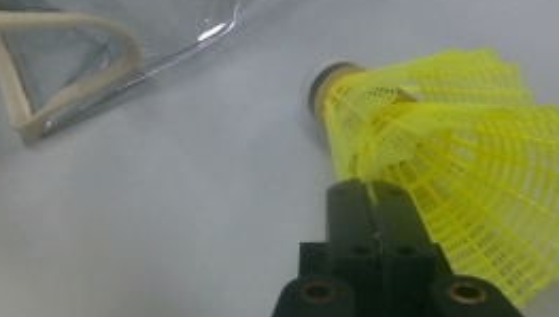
depth of the yellow shuttlecock near 466,162
Use metres. Just the number. If something is missing from the image, reply 'absent'.
0.143
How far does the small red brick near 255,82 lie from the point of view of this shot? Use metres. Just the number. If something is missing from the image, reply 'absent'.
absent
